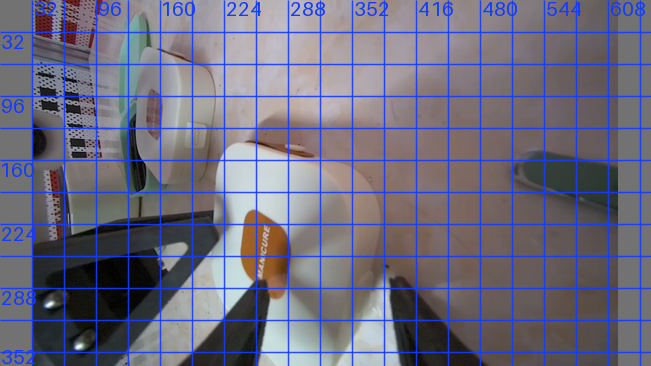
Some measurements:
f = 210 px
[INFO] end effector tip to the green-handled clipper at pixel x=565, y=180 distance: 9.7 centimeters
